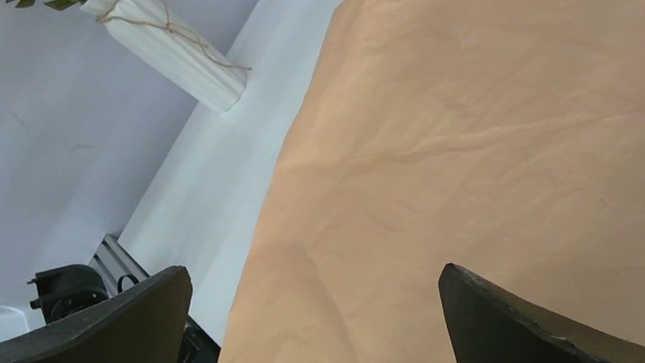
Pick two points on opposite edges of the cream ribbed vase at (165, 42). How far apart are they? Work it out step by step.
Real size ≈ 7.7 cm
Edge pixels: (149, 63), (183, 21)
Size in pixels = √((183 − 149)² + (63 − 21)²) = 54 px
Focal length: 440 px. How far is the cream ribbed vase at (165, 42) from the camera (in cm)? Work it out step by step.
Distance from the camera = focal length × real size / size in pixels = 440 × 7.7 / 54 = 62.7 cm
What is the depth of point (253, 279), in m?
0.49
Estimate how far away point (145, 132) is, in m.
0.79
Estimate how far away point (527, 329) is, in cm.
8.8
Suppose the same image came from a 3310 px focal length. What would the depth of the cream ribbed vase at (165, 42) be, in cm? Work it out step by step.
Distance from the camera = focal length × real size / size in pixels = 3310 × 7.7 / 54 = 472.0 cm
